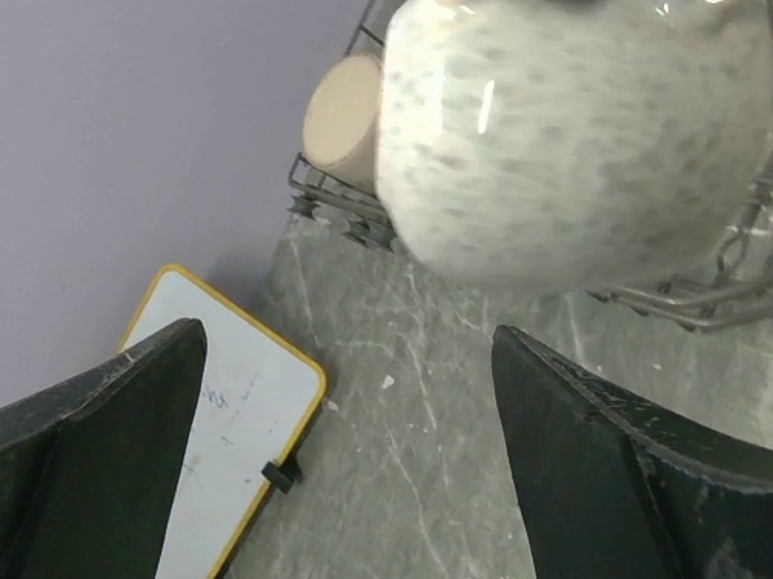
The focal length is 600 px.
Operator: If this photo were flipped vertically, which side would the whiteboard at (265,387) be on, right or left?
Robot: left
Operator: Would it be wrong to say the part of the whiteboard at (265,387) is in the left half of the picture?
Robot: no
